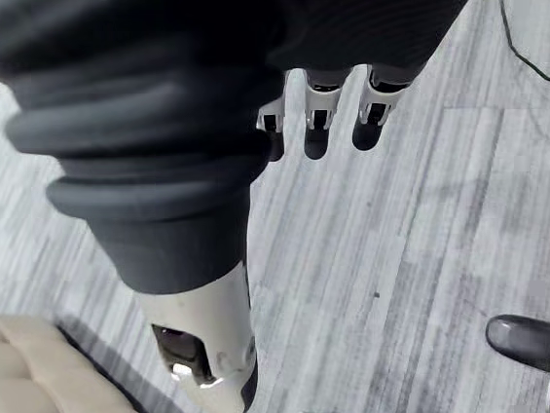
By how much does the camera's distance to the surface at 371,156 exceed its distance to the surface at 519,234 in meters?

0.151 m

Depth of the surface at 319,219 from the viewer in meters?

0.666 m

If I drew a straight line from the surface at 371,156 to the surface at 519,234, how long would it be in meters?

0.301 m

